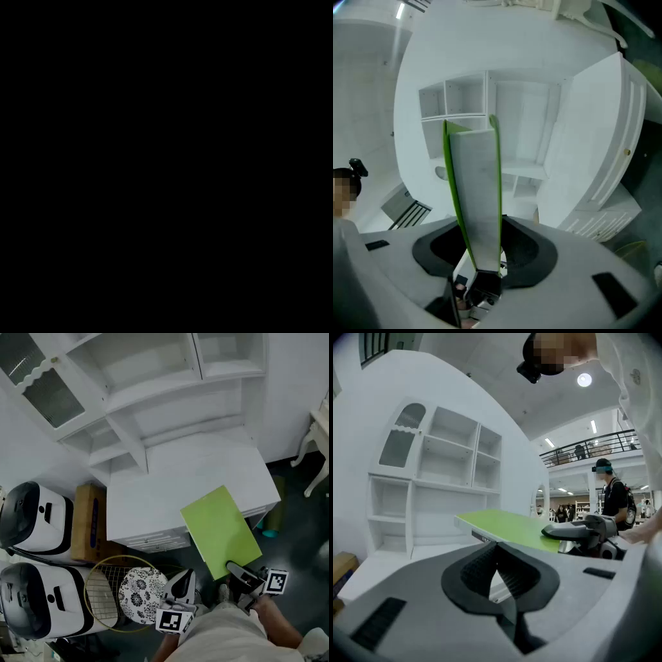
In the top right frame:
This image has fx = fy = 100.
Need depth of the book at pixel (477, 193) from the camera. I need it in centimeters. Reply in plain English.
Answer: Somewhere near 7.7 centimeters.
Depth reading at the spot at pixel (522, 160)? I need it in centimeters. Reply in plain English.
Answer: It's about 94.4 centimeters away.
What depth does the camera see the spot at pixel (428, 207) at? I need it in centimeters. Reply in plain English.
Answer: About 207.8 centimeters from the camera.
